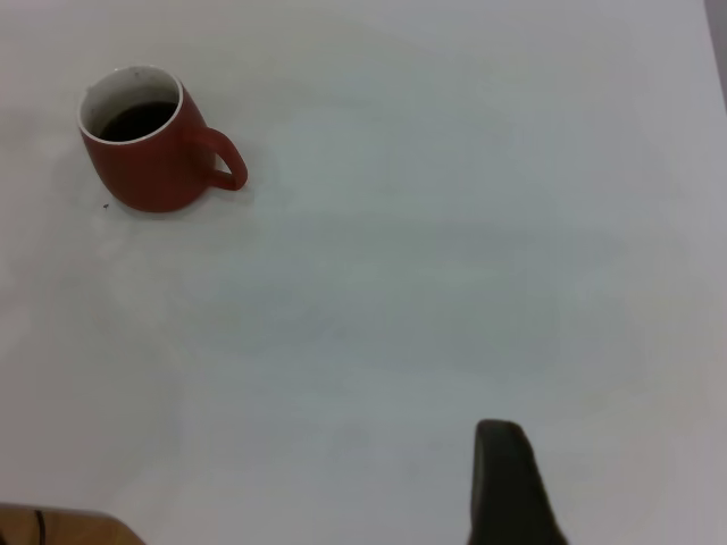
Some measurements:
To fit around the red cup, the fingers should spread ninety-four millimetres.
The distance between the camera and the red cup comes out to five hundred thirty-four millimetres.
